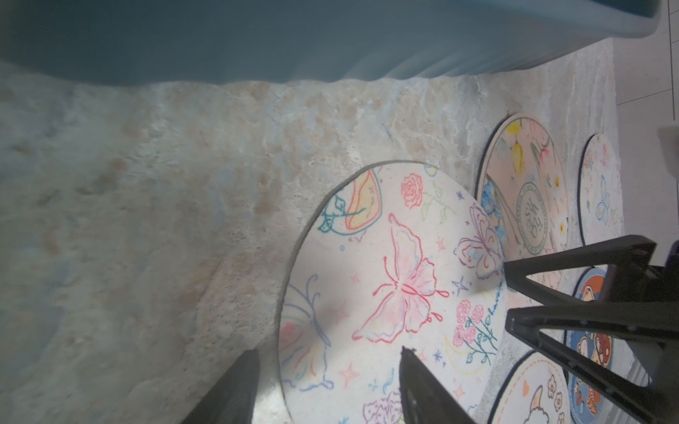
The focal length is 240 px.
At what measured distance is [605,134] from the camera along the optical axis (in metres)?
0.318

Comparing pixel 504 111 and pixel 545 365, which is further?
pixel 545 365

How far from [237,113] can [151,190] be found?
0.128ft

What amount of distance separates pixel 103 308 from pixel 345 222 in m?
0.090

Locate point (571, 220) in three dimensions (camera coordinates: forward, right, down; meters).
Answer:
(0.262, 0.265, 0.002)

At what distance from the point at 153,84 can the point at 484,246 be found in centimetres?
20.4

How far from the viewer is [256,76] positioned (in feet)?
0.293

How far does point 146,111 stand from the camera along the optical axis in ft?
0.251

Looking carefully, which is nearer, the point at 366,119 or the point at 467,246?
the point at 366,119

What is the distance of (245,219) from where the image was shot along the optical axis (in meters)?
0.091

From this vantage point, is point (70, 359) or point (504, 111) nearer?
point (70, 359)

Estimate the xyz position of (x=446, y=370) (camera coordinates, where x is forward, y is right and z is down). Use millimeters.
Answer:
(152, 73, 92)

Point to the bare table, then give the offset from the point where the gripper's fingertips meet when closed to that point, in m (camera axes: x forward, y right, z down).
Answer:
(146, 221), offset (-0.019, -0.060, -0.050)

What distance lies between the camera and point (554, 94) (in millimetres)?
236

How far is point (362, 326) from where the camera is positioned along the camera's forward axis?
0.119 m

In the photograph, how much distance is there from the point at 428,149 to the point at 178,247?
0.445 ft

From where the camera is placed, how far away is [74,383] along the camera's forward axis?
0.068m

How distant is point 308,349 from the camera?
104 millimetres
